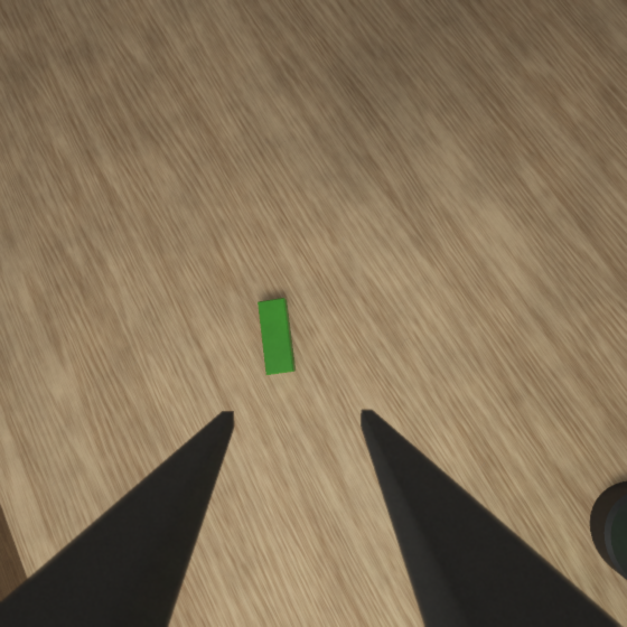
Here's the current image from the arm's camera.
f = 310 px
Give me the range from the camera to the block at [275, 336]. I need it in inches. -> 13.1 in, roughly.
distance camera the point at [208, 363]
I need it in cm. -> The depth is 35.3 cm.
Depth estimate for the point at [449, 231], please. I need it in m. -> The camera is 0.346 m from the point at [449, 231].
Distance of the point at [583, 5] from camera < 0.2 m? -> no
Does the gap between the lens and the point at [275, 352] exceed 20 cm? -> yes
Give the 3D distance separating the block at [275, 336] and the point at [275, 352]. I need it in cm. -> Close to 1.7 cm.
